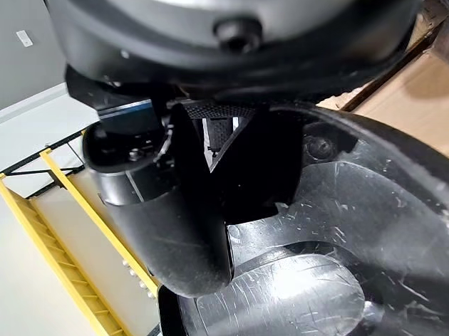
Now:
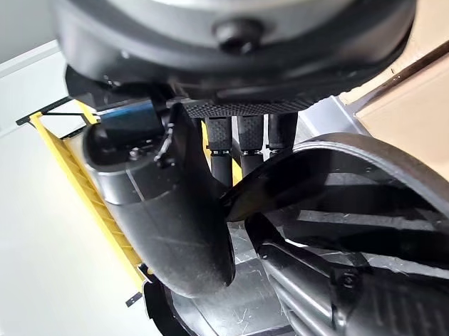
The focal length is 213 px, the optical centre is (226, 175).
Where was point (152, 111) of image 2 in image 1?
on the gripper
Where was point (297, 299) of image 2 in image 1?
out of view
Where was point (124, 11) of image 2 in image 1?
on the gripper
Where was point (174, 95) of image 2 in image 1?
on the gripper
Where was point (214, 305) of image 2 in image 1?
out of view
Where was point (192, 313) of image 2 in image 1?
out of view
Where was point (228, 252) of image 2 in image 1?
on the gripper
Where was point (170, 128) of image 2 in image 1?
on the gripper
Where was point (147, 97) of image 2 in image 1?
on the gripper
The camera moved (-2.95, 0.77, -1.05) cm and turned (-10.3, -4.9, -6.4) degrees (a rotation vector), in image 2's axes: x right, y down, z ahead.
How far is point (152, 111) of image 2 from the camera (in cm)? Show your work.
Same point in image 1: it moves with the camera, so can't triangulate
Estimated depth ≈ 5.4 cm
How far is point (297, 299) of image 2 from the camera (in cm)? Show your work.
Same point in image 1: out of view, so can't triangulate
Estimated depth ≈ 8.0 cm
